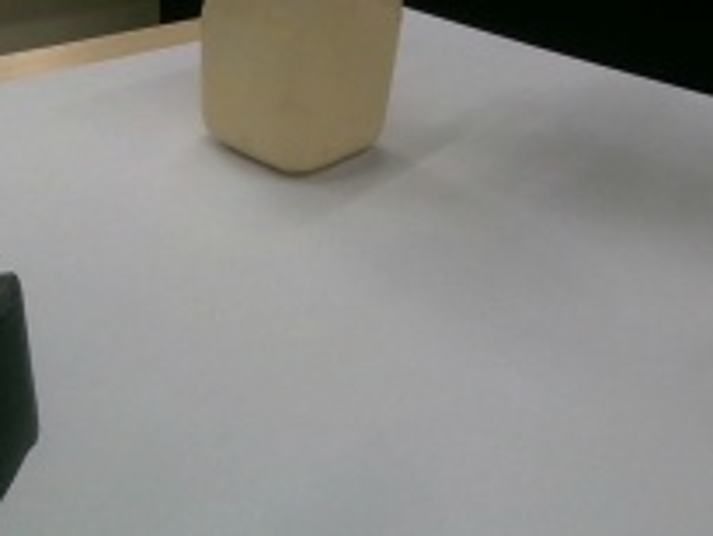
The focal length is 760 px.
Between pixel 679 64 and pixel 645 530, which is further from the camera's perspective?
pixel 679 64

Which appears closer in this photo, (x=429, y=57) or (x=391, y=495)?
(x=391, y=495)

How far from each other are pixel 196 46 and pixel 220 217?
25.3cm

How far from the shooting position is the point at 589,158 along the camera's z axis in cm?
45.8

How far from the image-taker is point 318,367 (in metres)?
0.267

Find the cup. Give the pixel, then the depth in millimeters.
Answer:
(300,43), 348 millimeters

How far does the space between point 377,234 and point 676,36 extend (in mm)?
671

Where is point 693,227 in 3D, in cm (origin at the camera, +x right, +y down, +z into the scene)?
(17.3, -2.1, 39.6)

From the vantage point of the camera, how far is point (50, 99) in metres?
0.436

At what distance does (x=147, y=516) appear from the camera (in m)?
0.205

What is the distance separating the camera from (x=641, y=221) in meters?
0.395

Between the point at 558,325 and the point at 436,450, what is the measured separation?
94mm

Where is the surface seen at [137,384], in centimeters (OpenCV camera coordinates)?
(-7.3, 3.9, 24.8)

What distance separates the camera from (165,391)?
247 millimetres

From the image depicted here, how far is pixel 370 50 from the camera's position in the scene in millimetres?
375

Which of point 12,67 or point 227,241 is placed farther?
point 12,67

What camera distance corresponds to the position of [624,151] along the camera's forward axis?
18.67 inches

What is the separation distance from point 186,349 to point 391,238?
12.1 centimetres
